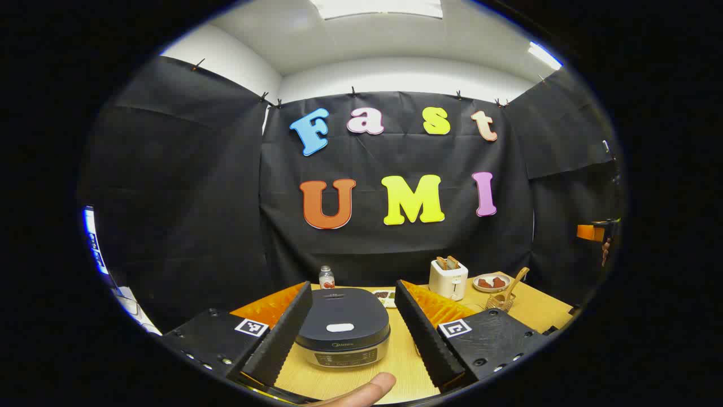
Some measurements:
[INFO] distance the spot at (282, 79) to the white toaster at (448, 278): 258.3 centimeters
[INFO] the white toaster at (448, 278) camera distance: 57.3 centimeters
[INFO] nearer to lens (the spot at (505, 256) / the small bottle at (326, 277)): The small bottle at (326, 277)
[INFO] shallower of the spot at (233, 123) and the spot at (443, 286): The spot at (443, 286)
